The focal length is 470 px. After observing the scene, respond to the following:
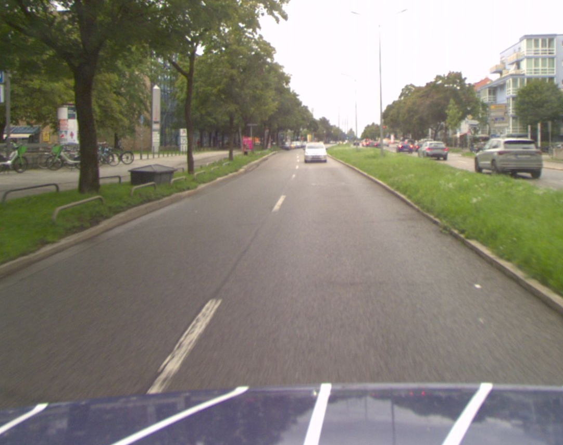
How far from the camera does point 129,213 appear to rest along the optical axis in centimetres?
1113

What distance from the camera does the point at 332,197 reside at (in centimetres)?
1361

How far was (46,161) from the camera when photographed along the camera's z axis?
22.1 metres

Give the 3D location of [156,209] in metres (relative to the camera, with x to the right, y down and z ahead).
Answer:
(-2.98, -0.38, 12.09)

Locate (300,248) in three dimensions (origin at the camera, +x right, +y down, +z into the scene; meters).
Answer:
(0.34, 0.36, 7.41)

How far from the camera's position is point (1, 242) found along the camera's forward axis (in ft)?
27.4

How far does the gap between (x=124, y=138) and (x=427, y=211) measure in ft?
209

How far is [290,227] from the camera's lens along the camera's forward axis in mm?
9444

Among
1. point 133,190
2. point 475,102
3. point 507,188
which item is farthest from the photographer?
point 475,102

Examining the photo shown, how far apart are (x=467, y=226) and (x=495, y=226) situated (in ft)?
3.12

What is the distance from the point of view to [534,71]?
200 feet

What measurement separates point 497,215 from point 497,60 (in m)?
78.2

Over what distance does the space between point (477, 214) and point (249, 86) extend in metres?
24.1

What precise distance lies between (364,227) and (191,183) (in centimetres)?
1114

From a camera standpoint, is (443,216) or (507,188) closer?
(443,216)

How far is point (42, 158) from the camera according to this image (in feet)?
73.3

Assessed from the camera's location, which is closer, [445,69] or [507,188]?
[507,188]

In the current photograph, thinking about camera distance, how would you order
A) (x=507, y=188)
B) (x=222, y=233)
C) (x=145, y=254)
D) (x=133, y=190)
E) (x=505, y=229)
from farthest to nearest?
1. (x=133, y=190)
2. (x=507, y=188)
3. (x=222, y=233)
4. (x=145, y=254)
5. (x=505, y=229)

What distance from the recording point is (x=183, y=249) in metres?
7.99

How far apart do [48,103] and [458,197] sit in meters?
34.2

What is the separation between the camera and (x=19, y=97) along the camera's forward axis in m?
33.3

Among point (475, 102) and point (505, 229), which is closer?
point (505, 229)

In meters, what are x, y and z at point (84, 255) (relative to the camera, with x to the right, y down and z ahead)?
(-3.10, 0.46, 8.16)
